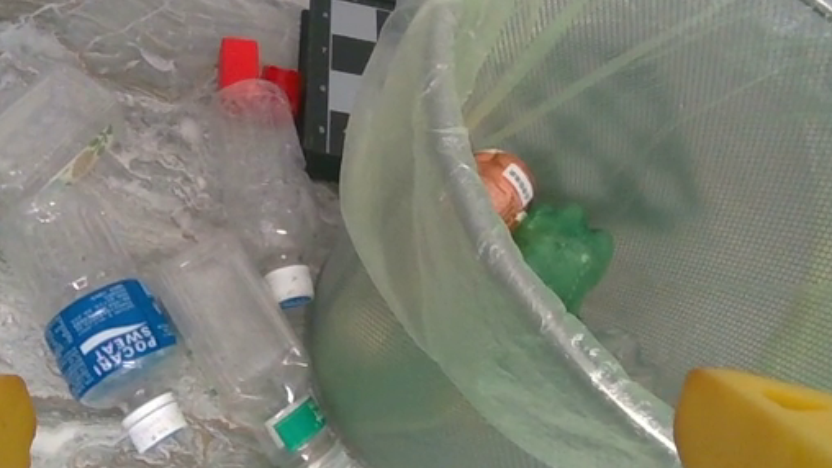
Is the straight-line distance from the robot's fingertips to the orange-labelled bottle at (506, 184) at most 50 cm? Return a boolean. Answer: true
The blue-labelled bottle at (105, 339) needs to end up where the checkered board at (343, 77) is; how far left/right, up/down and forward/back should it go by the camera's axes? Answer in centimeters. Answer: right 13.0, up 16.6, forward 17.1
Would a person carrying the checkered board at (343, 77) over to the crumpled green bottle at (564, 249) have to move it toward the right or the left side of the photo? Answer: right
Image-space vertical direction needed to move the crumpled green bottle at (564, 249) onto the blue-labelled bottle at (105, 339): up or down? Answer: down
